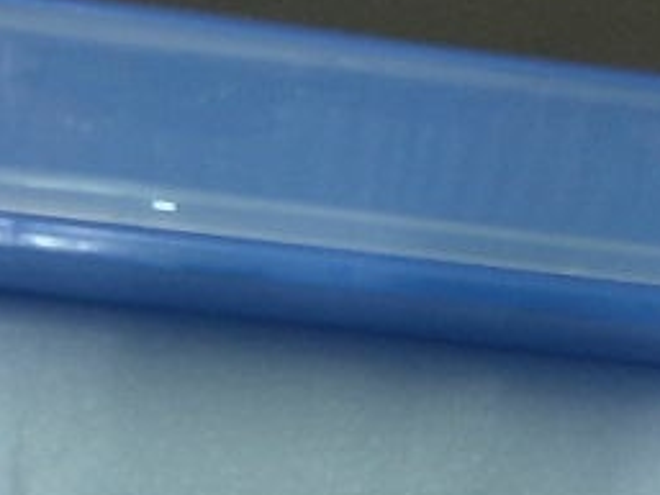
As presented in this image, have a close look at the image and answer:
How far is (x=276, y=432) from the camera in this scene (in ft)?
0.640

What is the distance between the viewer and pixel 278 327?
19.2 cm

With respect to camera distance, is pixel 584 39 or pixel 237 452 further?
pixel 584 39

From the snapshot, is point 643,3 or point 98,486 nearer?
point 98,486

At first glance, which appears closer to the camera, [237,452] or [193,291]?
[193,291]

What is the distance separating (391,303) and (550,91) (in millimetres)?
38

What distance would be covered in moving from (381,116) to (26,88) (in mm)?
47

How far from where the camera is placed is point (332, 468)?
0.643ft

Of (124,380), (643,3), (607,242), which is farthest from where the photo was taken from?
(643,3)

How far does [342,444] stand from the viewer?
195 millimetres

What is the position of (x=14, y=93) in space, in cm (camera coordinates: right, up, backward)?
(-4.1, 2.0, -15.8)

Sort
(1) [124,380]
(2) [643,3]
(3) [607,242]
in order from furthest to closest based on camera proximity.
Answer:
(2) [643,3] > (1) [124,380] > (3) [607,242]

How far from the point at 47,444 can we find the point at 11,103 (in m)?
0.063

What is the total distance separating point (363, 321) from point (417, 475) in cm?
3.1

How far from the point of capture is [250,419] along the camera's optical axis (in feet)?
0.639

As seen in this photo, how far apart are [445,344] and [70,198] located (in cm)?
7.1

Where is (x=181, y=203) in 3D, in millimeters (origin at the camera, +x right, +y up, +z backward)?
(-19, 5, -152)

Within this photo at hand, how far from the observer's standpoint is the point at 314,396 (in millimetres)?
194

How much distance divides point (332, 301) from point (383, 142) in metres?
0.025

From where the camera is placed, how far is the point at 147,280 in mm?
167

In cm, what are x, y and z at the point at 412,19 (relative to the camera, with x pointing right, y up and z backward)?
(1.5, 4.1, -21.7)

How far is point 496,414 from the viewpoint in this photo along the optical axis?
0.196 meters

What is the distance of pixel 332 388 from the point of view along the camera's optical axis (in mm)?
194
